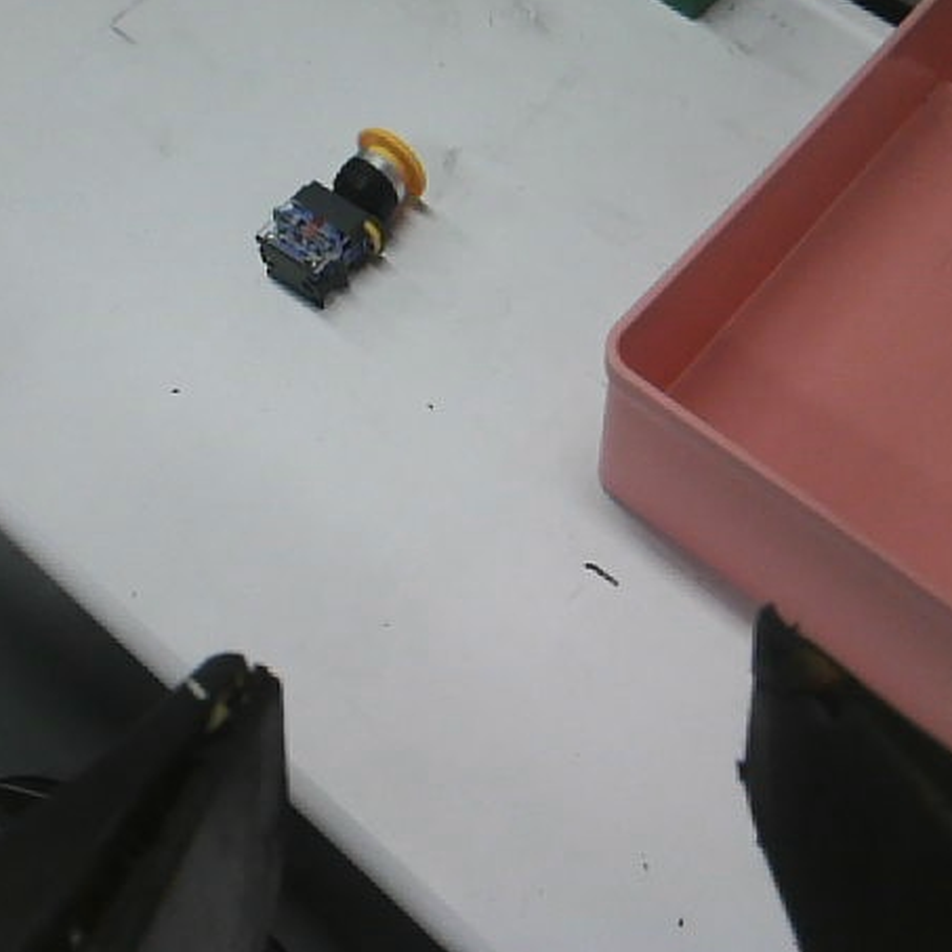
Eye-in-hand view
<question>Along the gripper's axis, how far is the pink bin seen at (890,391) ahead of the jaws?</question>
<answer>Close to 328 millimeters.</answer>
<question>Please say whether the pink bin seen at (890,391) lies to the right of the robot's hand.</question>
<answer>yes</answer>
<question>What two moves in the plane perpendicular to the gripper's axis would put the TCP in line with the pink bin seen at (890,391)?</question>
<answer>You'd move 166 millimeters right and 66 millimeters down.</answer>
